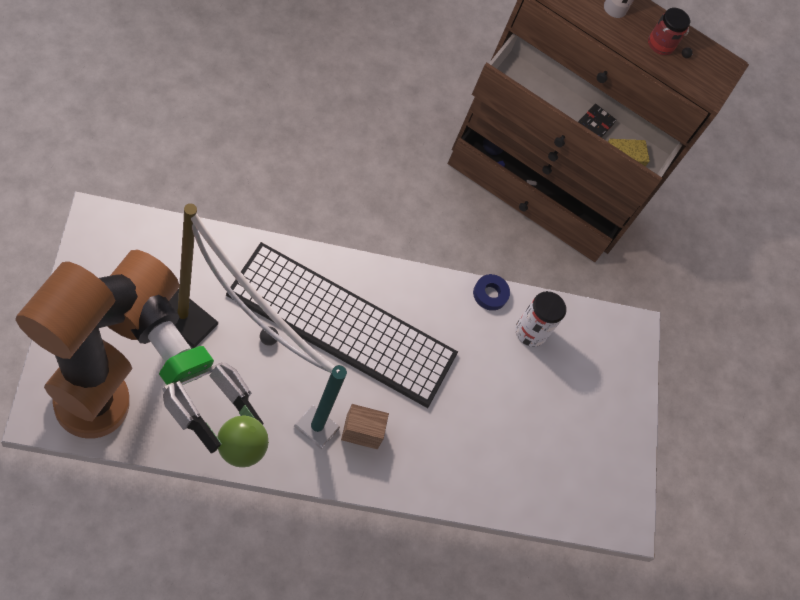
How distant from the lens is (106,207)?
7.176 ft

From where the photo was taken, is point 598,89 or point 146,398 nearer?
point 146,398

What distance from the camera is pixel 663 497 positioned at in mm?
3108

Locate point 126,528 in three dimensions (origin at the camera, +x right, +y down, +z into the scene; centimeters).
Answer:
(-66.4, 55.5, 279.1)

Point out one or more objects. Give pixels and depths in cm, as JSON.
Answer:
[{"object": "block", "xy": [365, 426], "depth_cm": 203.8}]

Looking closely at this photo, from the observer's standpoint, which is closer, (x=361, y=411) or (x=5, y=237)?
(x=361, y=411)

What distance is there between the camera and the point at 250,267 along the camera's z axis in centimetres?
217.5

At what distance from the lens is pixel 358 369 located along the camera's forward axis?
2145 mm

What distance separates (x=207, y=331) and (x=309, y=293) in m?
0.207

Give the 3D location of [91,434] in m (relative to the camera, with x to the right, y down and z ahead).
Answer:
(-0.529, 0.231, 1.971)

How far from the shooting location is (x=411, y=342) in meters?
2.175

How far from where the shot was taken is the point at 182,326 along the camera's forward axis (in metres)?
2.099

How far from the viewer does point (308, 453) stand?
2.060m

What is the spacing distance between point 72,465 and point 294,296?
99.0 centimetres

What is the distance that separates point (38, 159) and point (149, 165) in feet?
0.981

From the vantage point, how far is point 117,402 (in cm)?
199.4

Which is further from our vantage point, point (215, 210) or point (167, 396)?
point (215, 210)

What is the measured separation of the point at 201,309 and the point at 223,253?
0.341 m
